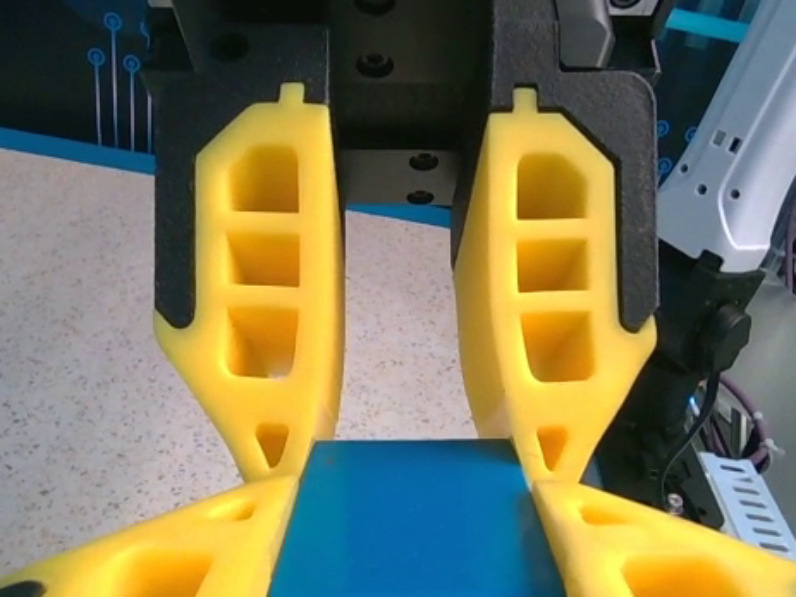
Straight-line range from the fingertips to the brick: 1.8 cm.
